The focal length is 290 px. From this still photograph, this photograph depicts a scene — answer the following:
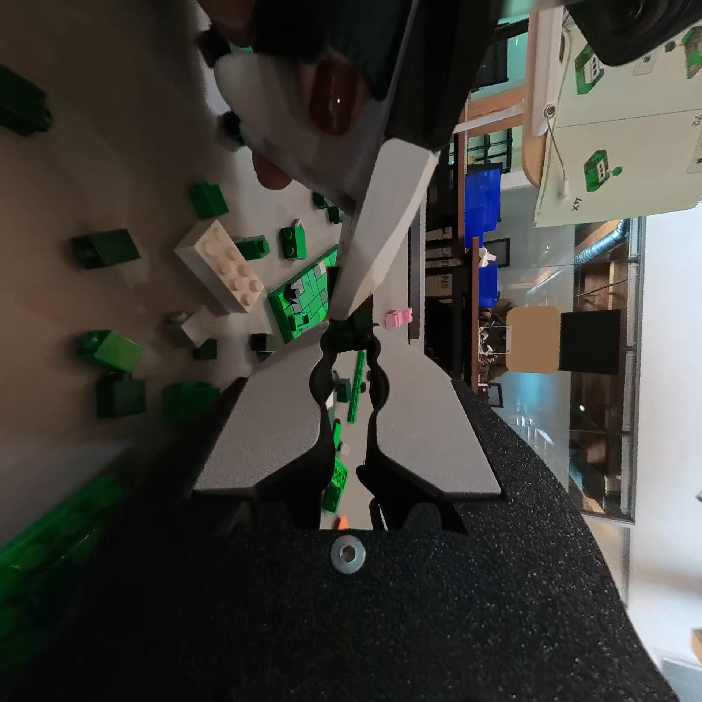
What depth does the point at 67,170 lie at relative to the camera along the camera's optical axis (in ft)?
0.239

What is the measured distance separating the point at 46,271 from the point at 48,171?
2.4 centimetres

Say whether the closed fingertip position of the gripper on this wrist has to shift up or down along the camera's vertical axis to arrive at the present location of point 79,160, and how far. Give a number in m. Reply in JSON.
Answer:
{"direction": "up", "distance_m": 0.039}

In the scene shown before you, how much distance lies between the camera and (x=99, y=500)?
7.7 cm

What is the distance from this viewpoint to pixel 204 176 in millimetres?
110

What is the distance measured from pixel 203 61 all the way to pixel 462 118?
6.263 ft

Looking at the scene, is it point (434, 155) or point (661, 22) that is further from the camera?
point (661, 22)

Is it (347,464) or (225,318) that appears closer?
(225,318)

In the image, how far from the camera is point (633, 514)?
3120 millimetres

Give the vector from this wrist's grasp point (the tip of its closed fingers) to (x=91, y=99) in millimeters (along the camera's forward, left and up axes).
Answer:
(-66, 68, 56)

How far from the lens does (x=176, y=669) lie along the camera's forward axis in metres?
0.038

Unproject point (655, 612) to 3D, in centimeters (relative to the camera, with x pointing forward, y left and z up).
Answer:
(309.8, -320.6, -275.6)

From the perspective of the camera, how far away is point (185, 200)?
103 mm

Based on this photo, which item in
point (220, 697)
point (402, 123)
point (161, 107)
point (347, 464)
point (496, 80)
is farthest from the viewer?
point (496, 80)

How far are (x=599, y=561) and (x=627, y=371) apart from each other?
4253 millimetres

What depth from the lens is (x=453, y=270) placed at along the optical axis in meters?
1.635

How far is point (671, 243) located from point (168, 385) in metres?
4.376

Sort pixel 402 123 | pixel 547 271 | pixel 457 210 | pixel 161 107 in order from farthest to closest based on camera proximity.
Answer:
pixel 547 271 > pixel 457 210 > pixel 161 107 > pixel 402 123

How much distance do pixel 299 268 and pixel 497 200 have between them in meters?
1.987

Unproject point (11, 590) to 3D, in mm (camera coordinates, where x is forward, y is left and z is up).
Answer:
(62, 72, -50)

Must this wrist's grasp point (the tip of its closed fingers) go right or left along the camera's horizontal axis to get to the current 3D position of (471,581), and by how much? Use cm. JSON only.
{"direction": "right", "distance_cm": 1.9}

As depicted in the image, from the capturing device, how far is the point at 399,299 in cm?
40.8

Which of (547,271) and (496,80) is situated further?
(547,271)

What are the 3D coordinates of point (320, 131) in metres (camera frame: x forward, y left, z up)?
(0.080, 0.008, 0.059)

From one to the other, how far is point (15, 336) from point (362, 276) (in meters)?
0.084

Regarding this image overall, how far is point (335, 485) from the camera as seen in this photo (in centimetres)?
20.6

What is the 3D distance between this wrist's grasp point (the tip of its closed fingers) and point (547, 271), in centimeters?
401.7
